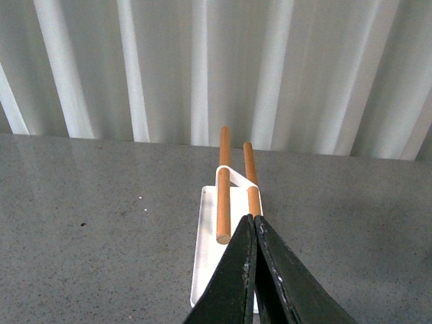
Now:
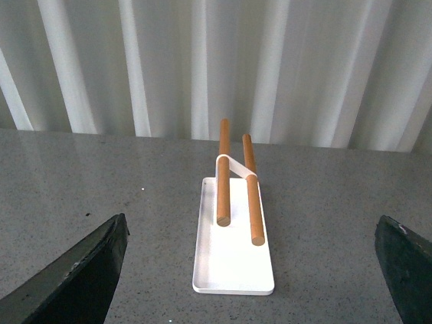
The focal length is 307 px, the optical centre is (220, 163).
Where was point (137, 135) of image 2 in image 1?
[135, 140]
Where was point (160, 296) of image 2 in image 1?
[156, 314]
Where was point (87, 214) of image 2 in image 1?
[82, 224]
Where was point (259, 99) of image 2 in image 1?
[260, 106]
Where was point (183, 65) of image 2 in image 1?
[183, 70]
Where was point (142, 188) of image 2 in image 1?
[140, 197]
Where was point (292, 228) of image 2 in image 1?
[294, 241]
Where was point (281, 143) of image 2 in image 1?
[282, 150]
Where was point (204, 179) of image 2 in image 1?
[204, 188]
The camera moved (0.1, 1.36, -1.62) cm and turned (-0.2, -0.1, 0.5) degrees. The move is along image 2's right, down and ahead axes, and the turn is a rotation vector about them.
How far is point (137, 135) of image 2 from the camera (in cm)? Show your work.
In image 1: (135, 140)
Lens distortion: small
Corrected for the turn = (135, 140) rotated by (0.2, 0.1, -0.5) degrees = (135, 140)
Disparity in y = 140 - 135 = 5 px, too small to triangulate
Depth by eye ~ 77.1 cm
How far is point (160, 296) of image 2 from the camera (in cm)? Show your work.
In image 1: (156, 314)
Lens distortion: small
Corrected for the turn = (156, 314) rotated by (0.2, 0.1, -0.5) degrees = (158, 313)
Disparity in y = 313 - 296 = 17 px
Pixels from centre = 313 - 163 = 150 px
Depth = (focal length * move down - pixels from centre * move ahead) / disparity = (307 * 1.36 - 150 * (-1.62)) / 17 = (417.52 - (-243)) / 17 = 660.52 / 17 = 38.9 cm
